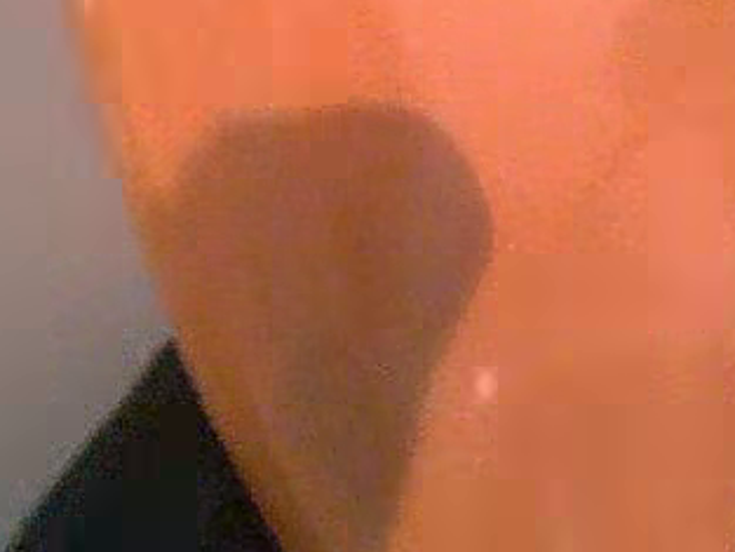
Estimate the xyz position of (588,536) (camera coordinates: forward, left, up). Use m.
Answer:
(0.107, -0.025, -0.029)

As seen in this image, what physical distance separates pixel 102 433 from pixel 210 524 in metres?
0.010

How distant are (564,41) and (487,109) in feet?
0.077

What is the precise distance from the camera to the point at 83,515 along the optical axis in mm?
66

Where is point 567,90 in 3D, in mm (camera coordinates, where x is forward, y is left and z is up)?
(130, -28, 26)

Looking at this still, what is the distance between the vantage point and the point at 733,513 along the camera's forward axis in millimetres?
124

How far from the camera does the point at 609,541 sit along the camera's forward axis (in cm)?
11.0

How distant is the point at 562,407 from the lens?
0.370 feet

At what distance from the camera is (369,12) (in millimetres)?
104

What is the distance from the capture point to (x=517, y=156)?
0.395 feet

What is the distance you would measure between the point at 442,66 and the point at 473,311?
0.029m

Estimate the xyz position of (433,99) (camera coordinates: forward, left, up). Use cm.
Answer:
(11.0, -0.7, 2.0)

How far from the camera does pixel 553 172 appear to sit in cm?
12.4

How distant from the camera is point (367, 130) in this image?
0.099 m

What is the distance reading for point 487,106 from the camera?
117 mm
